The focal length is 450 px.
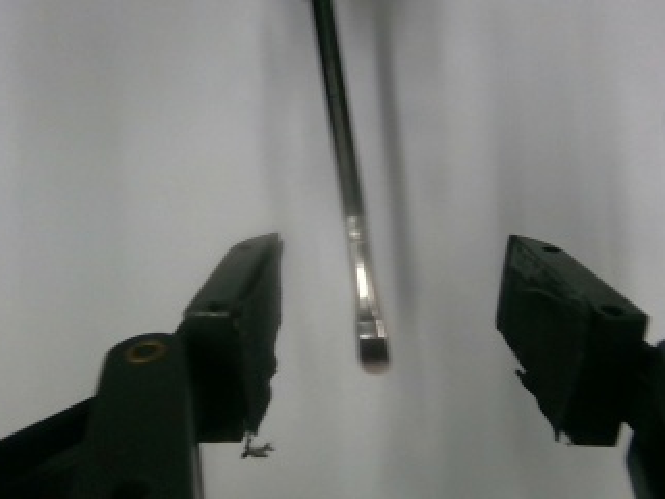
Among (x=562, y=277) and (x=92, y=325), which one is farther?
(x=92, y=325)

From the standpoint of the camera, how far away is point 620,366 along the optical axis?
7.1 centimetres

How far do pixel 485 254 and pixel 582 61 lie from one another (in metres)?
0.100

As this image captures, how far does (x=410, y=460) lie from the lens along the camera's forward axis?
202mm

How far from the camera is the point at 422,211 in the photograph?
0.669 feet

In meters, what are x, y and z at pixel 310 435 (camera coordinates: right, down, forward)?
(-0.010, 0.084, 0.203)

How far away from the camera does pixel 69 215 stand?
208 mm

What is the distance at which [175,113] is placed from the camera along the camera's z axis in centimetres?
20.8

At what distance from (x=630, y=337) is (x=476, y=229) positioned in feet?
0.450

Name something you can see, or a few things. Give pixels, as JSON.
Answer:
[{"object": "rod", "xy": [354, 198]}]

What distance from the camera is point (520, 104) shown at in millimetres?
203

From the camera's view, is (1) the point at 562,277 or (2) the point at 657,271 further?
(2) the point at 657,271

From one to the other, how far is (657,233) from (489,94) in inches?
3.93

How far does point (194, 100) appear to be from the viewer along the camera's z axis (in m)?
0.208

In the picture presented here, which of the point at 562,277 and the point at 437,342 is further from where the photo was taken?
the point at 437,342

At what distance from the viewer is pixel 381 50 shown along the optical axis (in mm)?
206

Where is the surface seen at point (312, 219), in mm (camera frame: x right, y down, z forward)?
(-9, -14, 205)

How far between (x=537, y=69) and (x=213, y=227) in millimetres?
165
